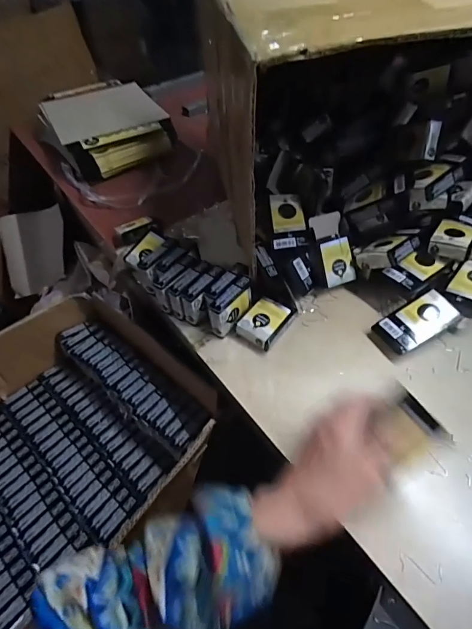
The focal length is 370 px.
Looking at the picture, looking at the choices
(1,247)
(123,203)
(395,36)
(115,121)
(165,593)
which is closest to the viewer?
(165,593)

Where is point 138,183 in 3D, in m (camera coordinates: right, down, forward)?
(-0.205, -0.274, 0.776)

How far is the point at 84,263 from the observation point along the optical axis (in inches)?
36.34

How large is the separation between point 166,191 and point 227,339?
39.5cm

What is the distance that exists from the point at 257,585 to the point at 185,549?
5.8 centimetres

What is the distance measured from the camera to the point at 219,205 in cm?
70.8

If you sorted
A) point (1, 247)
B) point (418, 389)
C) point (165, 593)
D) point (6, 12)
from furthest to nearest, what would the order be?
point (1, 247), point (6, 12), point (418, 389), point (165, 593)

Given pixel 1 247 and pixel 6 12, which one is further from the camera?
pixel 1 247

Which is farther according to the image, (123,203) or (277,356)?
(123,203)

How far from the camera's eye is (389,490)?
0.33 m

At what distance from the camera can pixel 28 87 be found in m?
1.02

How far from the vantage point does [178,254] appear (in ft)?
1.74

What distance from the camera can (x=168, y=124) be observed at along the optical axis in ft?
2.73

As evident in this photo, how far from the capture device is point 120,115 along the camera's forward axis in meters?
0.83

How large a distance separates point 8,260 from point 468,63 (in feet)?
4.02

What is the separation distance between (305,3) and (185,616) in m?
0.55

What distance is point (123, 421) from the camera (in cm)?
61.9

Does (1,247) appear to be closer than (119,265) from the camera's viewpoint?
No

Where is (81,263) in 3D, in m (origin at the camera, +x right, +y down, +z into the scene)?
(-0.386, -0.127, 0.929)

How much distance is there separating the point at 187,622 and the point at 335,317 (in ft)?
1.23

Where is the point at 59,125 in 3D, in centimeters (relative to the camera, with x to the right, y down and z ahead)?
(-39.6, -42.2, 83.0)

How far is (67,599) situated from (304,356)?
32.8cm

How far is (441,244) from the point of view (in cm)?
48.9
